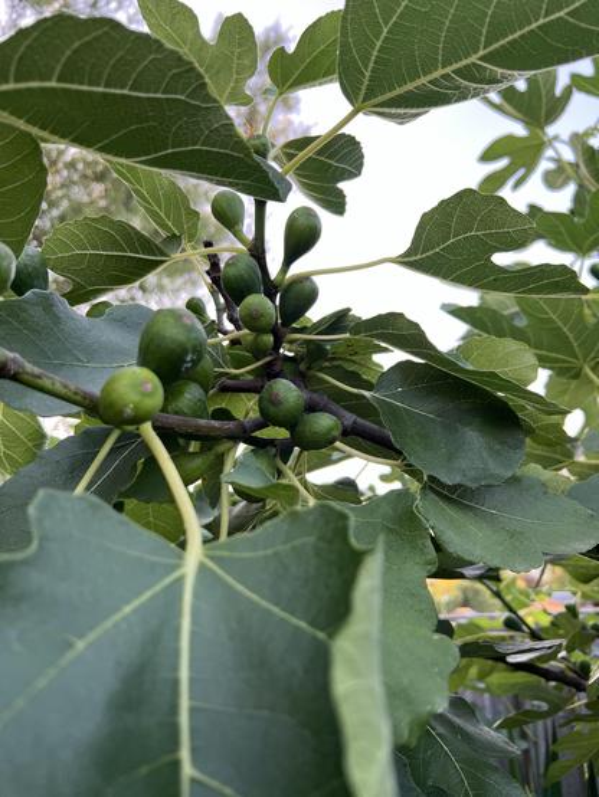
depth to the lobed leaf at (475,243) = 72.9 centimetres
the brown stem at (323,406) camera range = 72.8 centimetres
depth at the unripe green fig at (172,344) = 60.0 centimetres
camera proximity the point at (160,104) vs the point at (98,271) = the point at (160,104)
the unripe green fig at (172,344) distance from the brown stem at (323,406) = 15.1 centimetres
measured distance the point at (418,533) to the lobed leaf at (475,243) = 19.6 centimetres
